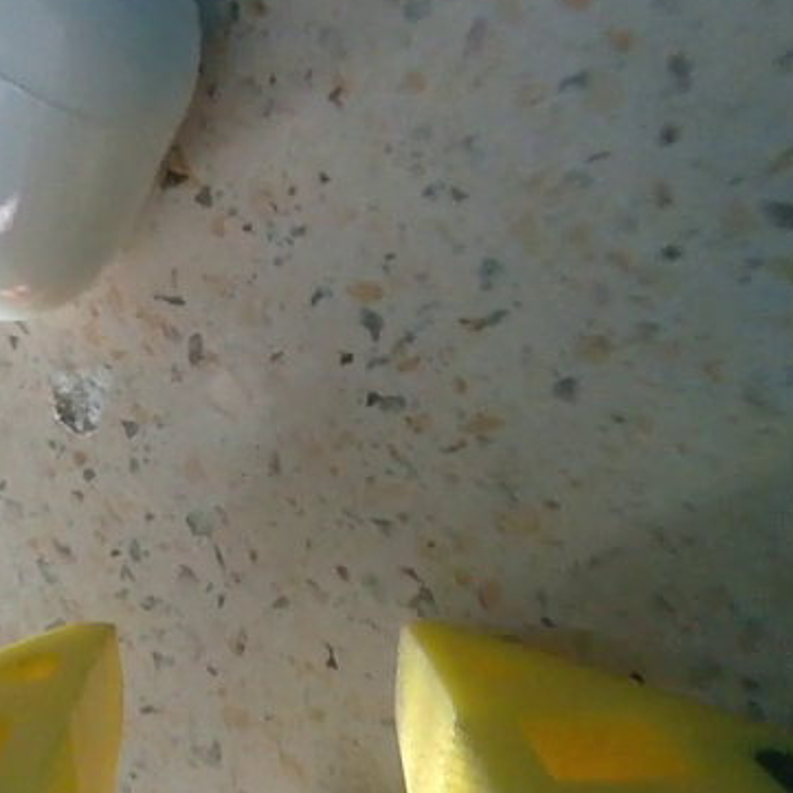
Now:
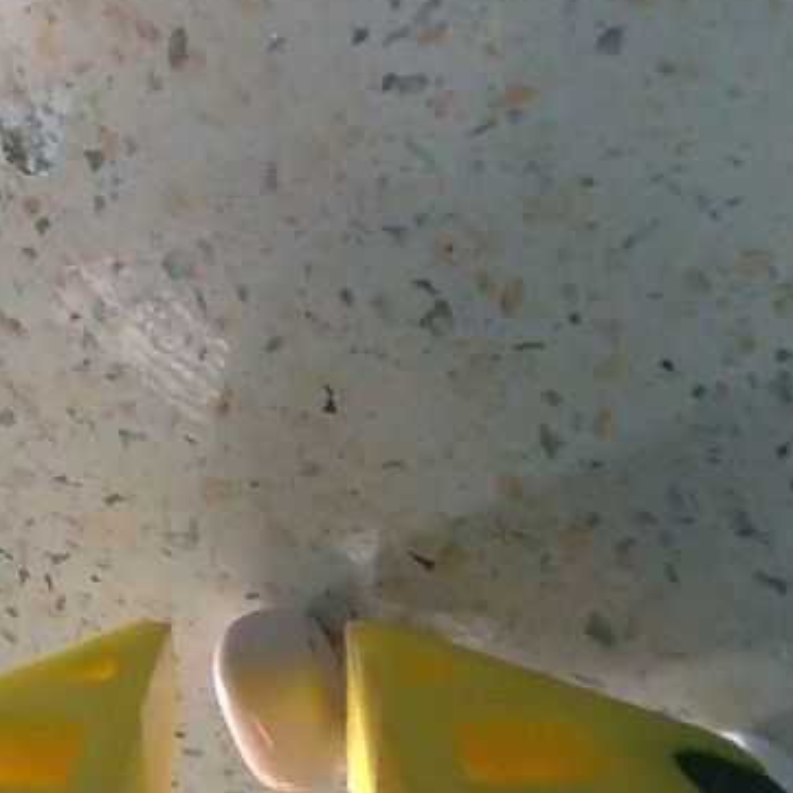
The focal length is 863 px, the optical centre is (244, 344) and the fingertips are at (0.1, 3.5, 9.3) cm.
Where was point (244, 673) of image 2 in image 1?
out of view
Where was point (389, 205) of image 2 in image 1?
[376, 501]
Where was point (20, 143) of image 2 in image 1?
[71, 407]
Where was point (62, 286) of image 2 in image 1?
[104, 526]
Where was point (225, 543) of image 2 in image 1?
[243, 765]
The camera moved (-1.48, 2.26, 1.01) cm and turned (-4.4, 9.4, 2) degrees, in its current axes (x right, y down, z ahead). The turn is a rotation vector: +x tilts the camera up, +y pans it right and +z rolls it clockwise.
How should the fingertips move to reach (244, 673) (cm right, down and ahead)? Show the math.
Same point in image 1: out of view, so can't triangulate
Depth by eye ≈ 9.8 cm
Right of the camera = (x - centre x) · depth / focal length = (244 - 244) · 9.8 / 863 = 0.0 cm
Down from the camera = (y - centre y) · depth / focal length = (673 - 344) · 9.8 / 863 = 3.7 cm
Offset = (right, down, depth) - fingertips = (0.0, 3.7, 9.8) - (0.1, 3.5, 9.3) = (-0.1, 0.2, 0.5) cm
Between the fingers? yes
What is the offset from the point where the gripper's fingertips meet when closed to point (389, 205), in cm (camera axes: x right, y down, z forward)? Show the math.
Same point in image 1: (376, 501)
Lens distortion: small
With the camera's turn undone = (376, 501) rotated by (4.4, -9.4, -2) degrees = (237, 430)
Parallax in y = 430 - 205 = 225 px
Pixels from centre = 430 - 344 = 86 px
Depth = (focal length · move down - pixels from centre · move ahead) / parallax = (863 · 2.26 - 86 · 1.01) / 225 = (1950.38 - 86.86) / 225 = 1863.52 / 225 = 8.3 cm
Right of the camera = (x - centre x) · depth / focal length = (389 - 244) · 8.3 / 863 = 1.4 cm
Down from the camera = (y - centre y) · depth / focal length = (205 - 344) · 8.3 / 863 = -1.3 cm
Offset = (right, down, depth) - fingertips = (1.4, -1.3, 8.3) - (0.1, 3.5, 9.3) = (1.3, -4.8, -1.0) cm
Between the fingers? no
